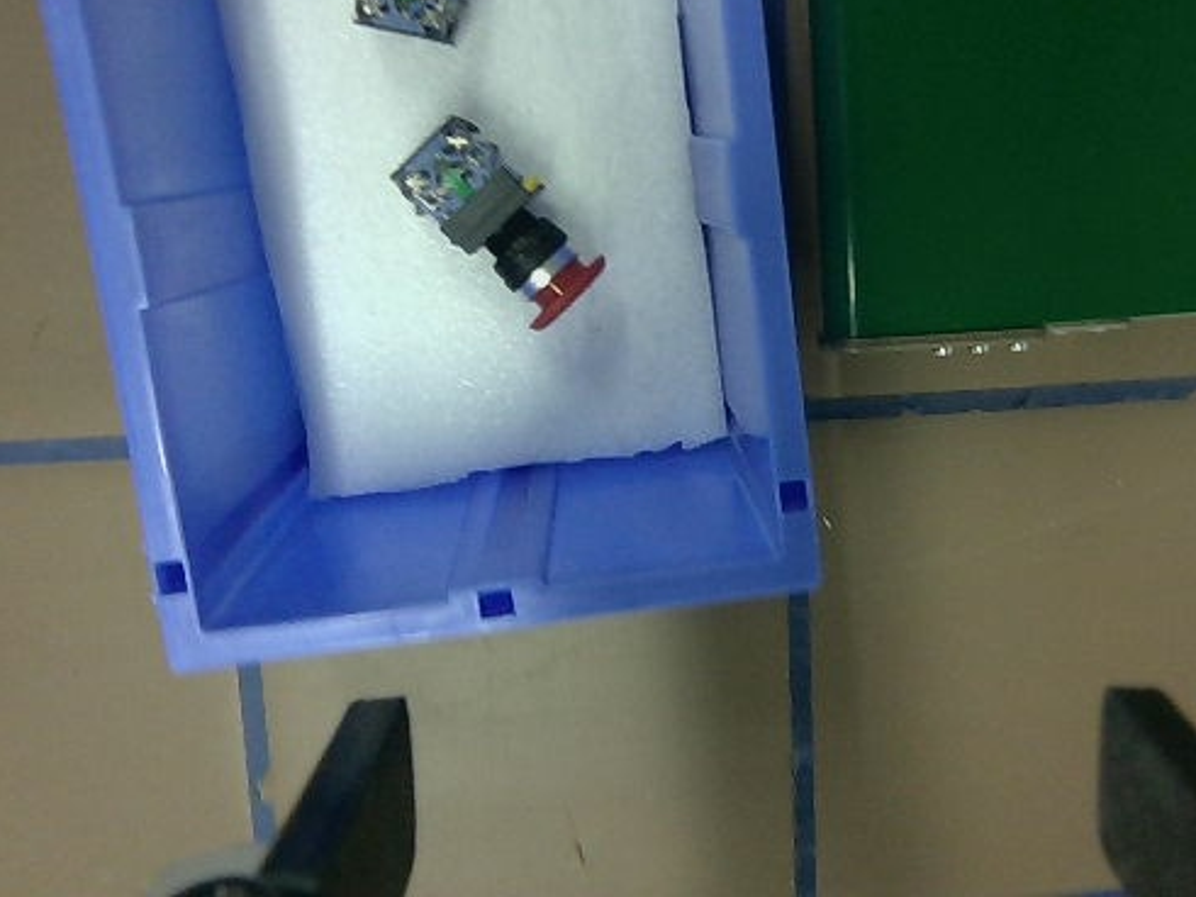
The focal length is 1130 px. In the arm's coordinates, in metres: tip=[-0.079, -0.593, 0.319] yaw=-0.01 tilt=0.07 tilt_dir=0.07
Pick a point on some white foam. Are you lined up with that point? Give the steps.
White foam: pixel (427, 383)
Where the gripper would land: (643, 383)
Gap right in the picture: about -0.085 m
Gap up in the picture: about 0.002 m
Picture right, in the arm's axes = (cos(yaw), sin(yaw)) = (cos(-0.01), sin(-0.01)) = (1.000, -0.010)
Picture up, in the arm's axes = (-sin(yaw), cos(yaw)) = (0.010, 1.000)
Move = gap right * picture right + gap up * picture up = -0.085 * (1.000, -0.010) + 0.002 * (0.010, 1.000) = (-0.085, 0.003) m
Target = tip + move = (-0.079, -0.593) + (-0.085, 0.003) = (-0.164, -0.590) m
Distance to move = sqrt((-0.085)^2 + 0.003^2) = 0.085 m
Lined up (within 0.02 m)? 0.085 >= 0.02, so no
